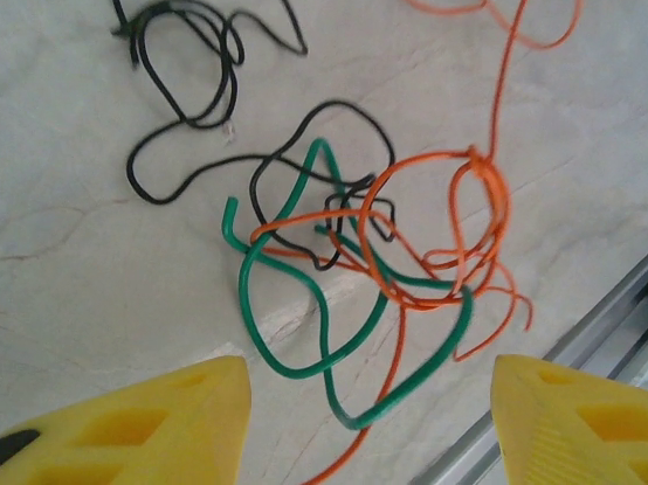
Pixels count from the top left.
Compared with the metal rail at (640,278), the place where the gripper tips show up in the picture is lower.
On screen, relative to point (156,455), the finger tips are higher.
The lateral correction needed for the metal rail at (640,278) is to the right.
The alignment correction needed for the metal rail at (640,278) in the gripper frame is 0.188 metres to the right and 0.110 metres down.
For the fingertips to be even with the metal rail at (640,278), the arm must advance 0.191 metres.
